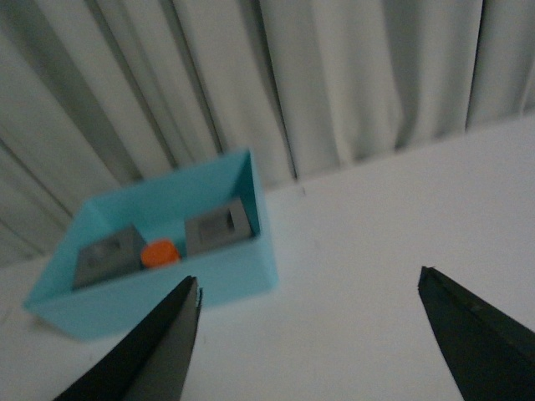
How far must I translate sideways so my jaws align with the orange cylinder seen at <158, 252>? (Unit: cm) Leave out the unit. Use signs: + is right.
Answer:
-15.8
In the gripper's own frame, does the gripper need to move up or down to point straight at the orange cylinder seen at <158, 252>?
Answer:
down
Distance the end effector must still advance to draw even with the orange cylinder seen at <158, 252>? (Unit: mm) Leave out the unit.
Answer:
282
